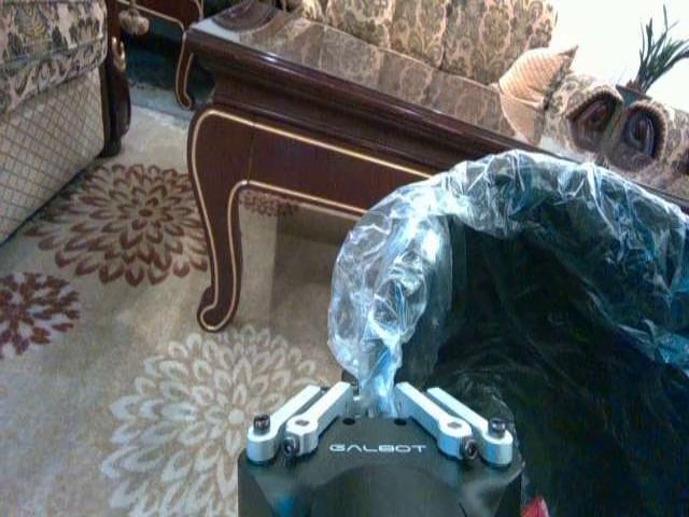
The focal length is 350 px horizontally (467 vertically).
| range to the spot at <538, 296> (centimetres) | 24.4 |
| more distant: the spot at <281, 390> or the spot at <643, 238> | spot at <281, 390> |
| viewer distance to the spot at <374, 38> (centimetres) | 202.8 |
